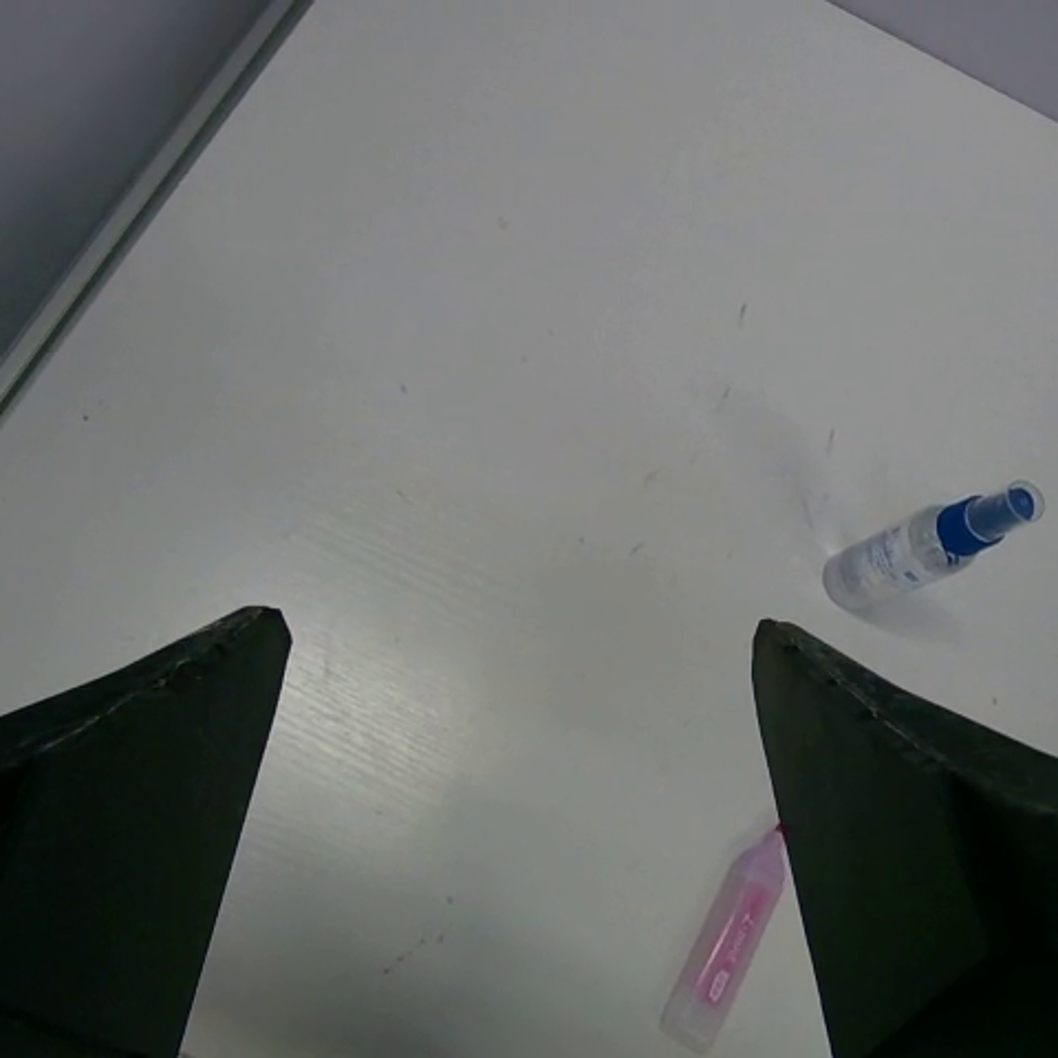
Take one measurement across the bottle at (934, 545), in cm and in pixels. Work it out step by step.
Actual span ≈ 2.9 cm
Edge pixels: (918, 512), (949, 573)
Span in the image = √((949 − 918)² + (573 − 512)²) = 68 px
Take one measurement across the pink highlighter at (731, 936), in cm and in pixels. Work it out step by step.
Actual span ≈ 2.6 cm
Edge pixels: (703, 924), (755, 947)
Span in the image = √((755 − 703)² + (947 − 924)²) = 57 px
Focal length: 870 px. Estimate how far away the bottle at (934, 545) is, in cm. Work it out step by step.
Depth = focal length × actual span / span in the image = 870 × 2.9 / 68 = 37.1 cm
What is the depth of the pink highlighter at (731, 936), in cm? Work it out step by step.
Depth = focal length × actual span / span in the image = 870 × 2.6 / 57 = 39.7 cm
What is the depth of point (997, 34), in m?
0.558
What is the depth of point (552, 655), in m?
0.407
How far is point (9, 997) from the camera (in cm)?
7.7
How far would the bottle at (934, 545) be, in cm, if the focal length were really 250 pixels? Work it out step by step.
Depth = focal length × actual span / span in the image = 250 × 2.9 / 68 = 10.7 cm
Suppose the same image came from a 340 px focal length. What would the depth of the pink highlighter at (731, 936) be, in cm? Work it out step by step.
Depth = focal length × actual span / span in the image = 340 × 2.6 / 57 = 15.5 cm
